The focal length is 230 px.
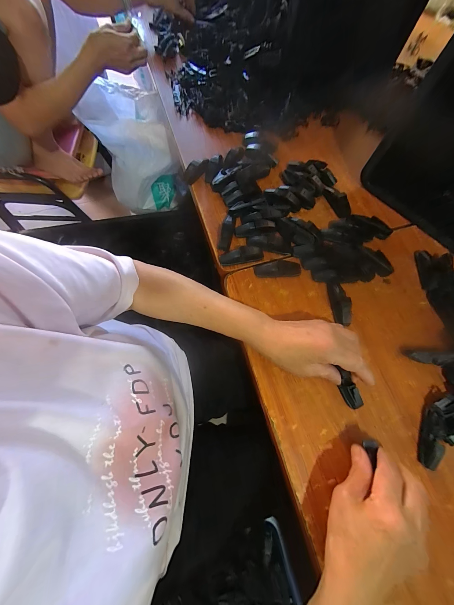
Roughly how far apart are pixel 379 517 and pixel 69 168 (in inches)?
37.43

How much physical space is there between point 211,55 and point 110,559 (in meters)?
0.85

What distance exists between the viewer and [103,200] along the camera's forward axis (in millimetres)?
1143

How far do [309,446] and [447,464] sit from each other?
0.617ft

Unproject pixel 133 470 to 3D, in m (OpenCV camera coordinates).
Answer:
(-0.092, 0.165, 0.225)

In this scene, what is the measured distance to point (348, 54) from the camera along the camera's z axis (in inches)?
21.48

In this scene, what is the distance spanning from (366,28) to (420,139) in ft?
1.24

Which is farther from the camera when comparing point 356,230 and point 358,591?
point 356,230

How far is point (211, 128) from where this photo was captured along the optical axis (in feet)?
1.65

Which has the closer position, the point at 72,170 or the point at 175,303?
the point at 175,303

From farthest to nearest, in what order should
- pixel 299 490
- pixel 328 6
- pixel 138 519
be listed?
pixel 328 6 > pixel 299 490 > pixel 138 519

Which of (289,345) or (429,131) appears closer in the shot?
(289,345)

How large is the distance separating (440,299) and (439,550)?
332mm

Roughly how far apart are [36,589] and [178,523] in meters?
0.23

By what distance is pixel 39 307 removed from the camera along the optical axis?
18.2cm

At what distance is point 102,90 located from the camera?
65.0 cm

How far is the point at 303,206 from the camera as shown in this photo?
42.9 cm

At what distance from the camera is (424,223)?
48.2 cm

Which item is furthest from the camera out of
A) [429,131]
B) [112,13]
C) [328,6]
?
[112,13]

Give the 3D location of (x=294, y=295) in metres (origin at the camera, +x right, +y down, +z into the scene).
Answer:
(0.108, -0.011, 0.367)

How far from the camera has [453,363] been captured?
0.33 m

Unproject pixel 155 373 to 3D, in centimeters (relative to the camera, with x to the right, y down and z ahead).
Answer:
(-9.3, 9.3, 29.8)

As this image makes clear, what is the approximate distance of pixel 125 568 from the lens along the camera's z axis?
179 millimetres
